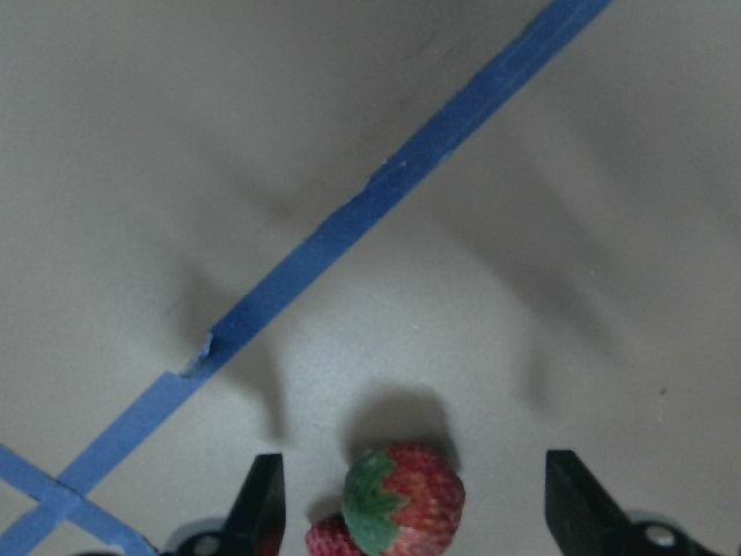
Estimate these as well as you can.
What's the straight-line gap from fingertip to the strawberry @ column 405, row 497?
2 centimeters away.
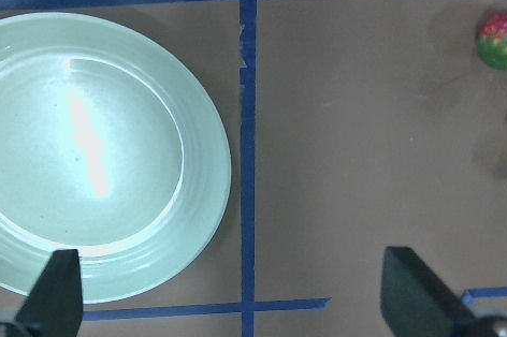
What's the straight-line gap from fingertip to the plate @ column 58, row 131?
19 centimeters away.
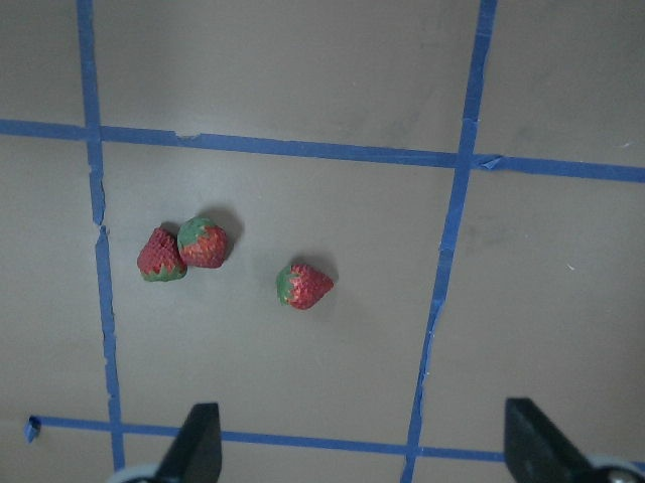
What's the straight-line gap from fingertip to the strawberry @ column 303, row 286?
15 centimeters away.
